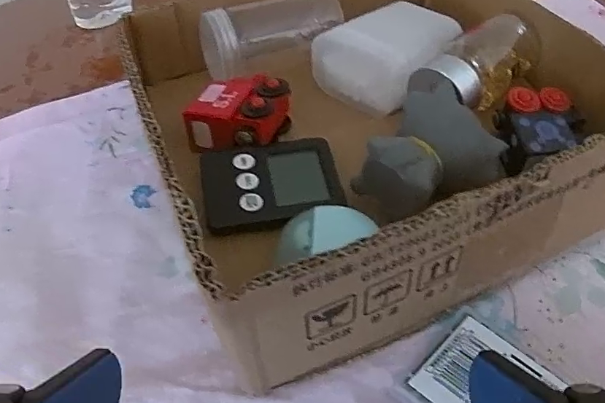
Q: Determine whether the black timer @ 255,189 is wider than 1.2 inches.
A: Yes
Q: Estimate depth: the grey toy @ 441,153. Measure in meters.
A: Approximately 0.247 meters
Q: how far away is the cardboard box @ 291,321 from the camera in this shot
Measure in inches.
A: Approximately 7.3 inches
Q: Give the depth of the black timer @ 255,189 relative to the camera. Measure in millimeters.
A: Approximately 268 millimeters
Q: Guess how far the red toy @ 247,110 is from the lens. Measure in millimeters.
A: Approximately 288 millimeters
